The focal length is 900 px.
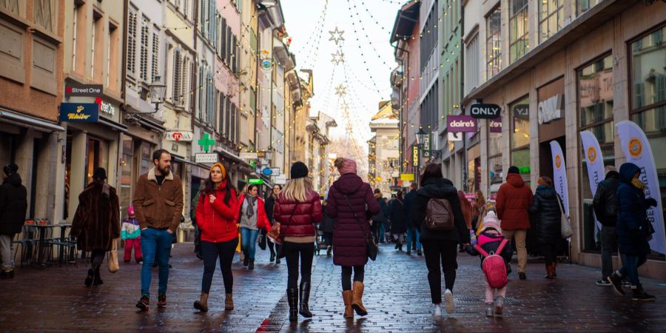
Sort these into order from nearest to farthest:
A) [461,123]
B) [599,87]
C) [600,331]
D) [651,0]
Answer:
[600,331] < [651,0] < [599,87] < [461,123]

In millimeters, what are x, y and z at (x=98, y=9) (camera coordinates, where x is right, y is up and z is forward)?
(-6082, 4051, 23297)

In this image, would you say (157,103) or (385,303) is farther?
(157,103)

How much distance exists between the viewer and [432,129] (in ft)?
162

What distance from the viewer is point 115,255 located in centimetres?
1333

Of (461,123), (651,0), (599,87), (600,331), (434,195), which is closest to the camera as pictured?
(600,331)

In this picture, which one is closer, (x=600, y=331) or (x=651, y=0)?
(x=600, y=331)

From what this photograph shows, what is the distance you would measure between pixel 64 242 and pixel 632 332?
13.0 m

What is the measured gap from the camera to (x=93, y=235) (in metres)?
13.8

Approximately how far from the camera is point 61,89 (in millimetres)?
20625

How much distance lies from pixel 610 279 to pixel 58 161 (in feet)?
43.2

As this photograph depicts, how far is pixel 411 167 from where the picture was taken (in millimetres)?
65750

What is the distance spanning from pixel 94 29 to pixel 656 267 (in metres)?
15.3

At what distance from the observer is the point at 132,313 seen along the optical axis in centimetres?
1008

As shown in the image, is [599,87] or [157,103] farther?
[157,103]

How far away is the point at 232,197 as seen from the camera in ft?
34.9

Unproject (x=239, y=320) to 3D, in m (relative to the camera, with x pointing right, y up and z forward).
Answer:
(-1.00, -1.65, 9.65)

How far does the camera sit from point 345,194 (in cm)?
1020

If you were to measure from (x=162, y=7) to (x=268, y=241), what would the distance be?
38.8ft

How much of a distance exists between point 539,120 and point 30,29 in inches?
488

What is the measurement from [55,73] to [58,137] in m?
1.44

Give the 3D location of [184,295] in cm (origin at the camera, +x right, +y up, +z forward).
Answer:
(-203, -177, 1232)

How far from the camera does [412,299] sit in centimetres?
1202
